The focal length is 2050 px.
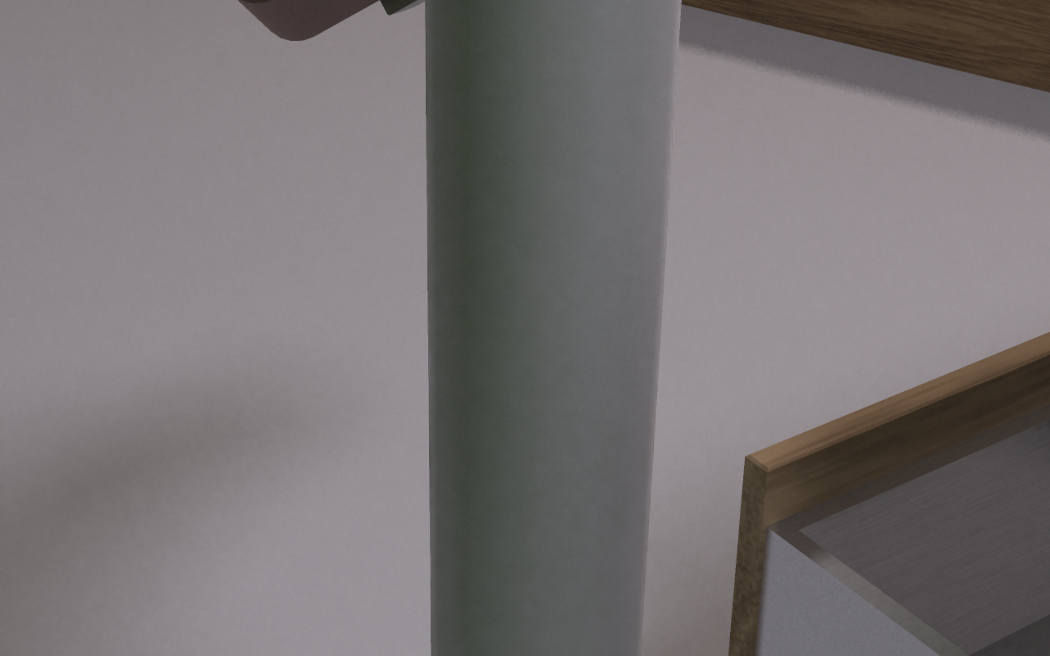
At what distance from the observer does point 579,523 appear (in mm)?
471

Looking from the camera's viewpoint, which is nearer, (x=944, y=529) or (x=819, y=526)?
(x=819, y=526)

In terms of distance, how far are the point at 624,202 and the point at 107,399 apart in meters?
0.646

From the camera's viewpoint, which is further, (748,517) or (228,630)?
(228,630)

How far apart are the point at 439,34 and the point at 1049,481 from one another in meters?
0.471

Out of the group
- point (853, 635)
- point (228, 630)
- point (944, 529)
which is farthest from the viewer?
point (228, 630)

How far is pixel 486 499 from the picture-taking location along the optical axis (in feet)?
1.543

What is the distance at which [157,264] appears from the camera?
1153 mm

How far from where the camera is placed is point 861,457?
74.7cm

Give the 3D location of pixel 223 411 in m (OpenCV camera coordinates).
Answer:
(-0.150, 0.042, 1.023)

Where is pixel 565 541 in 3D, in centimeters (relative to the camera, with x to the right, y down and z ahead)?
(0.9, 4.9, 47.2)

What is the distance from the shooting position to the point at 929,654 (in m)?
0.675

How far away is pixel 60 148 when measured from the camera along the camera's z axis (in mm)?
1281

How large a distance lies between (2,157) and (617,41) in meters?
0.926

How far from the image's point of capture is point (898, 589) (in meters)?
0.784

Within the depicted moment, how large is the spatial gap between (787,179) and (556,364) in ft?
2.728

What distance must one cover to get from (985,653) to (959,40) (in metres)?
0.660

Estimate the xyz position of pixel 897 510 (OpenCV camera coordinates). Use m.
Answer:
(0.138, 0.068, 0.761)

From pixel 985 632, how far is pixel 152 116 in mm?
699

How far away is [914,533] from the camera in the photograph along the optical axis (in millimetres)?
774

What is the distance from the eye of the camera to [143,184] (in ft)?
4.067

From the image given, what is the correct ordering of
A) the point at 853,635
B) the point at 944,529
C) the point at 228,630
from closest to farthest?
1. the point at 853,635
2. the point at 944,529
3. the point at 228,630
